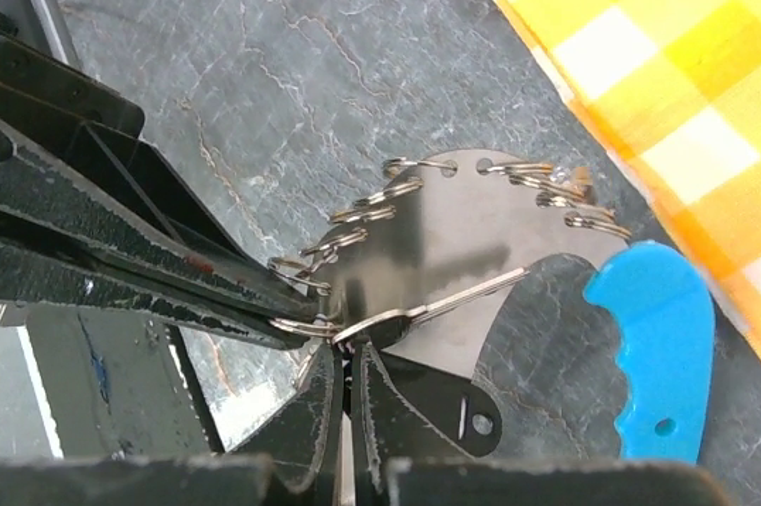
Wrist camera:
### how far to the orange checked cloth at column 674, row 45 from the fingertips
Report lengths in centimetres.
15

